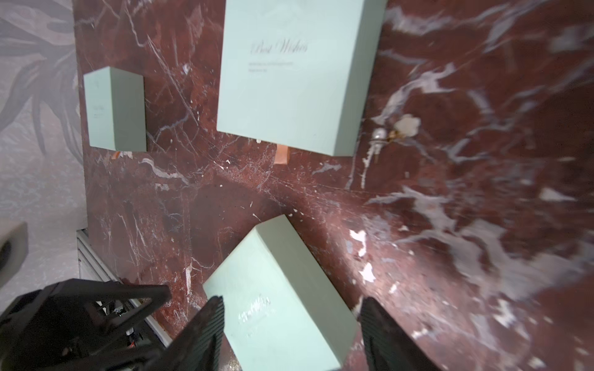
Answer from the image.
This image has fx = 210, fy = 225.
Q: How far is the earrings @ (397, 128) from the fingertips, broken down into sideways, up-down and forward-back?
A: 6.0 centimeters right, 6.2 centimeters up, 5.9 centimeters forward
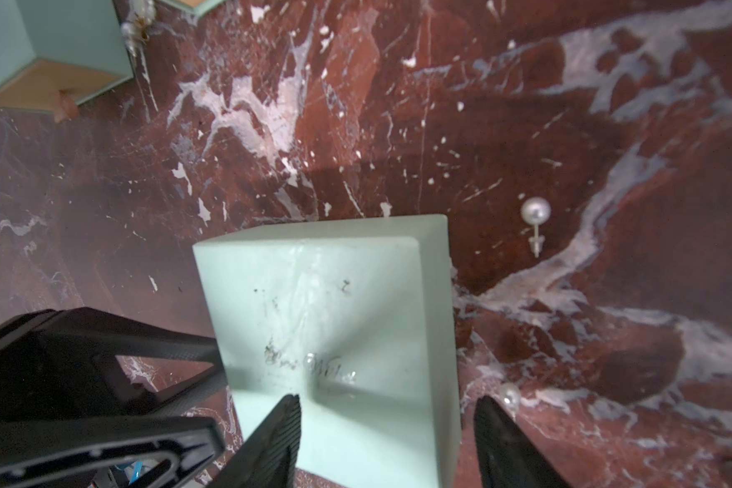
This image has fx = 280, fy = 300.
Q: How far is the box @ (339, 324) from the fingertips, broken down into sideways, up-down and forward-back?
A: 1.5 centimeters left, 2.9 centimeters up, 0.5 centimeters forward
